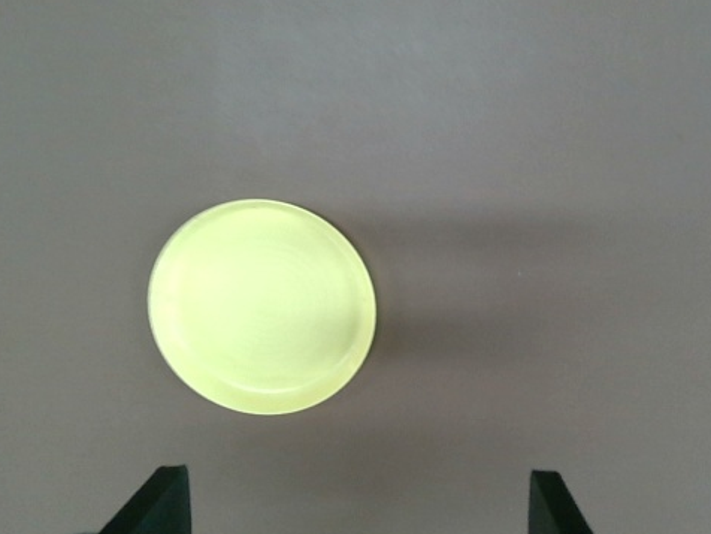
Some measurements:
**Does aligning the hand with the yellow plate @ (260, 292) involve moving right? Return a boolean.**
False

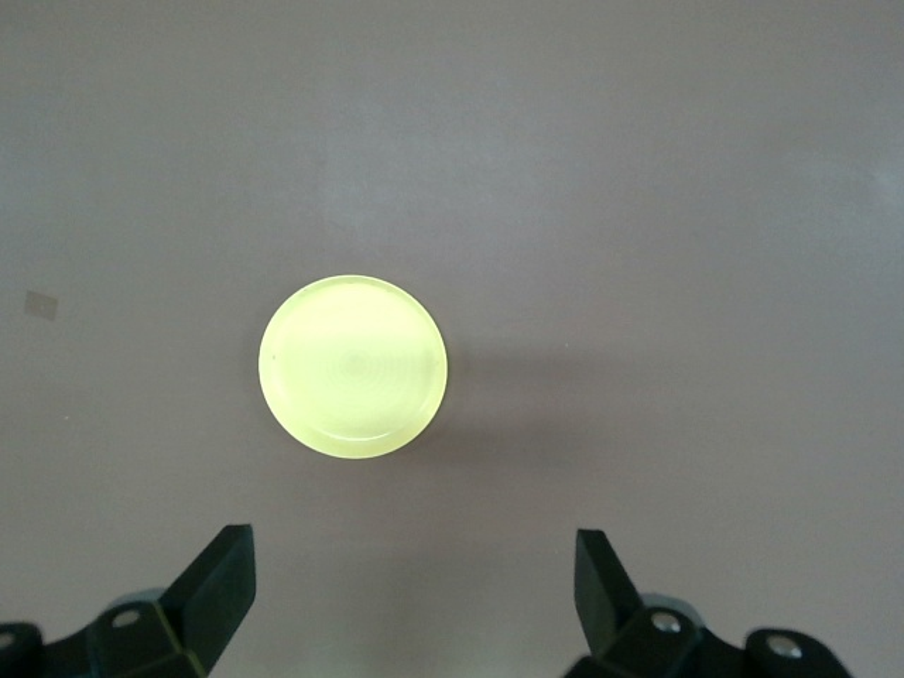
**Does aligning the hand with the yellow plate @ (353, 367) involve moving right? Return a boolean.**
False

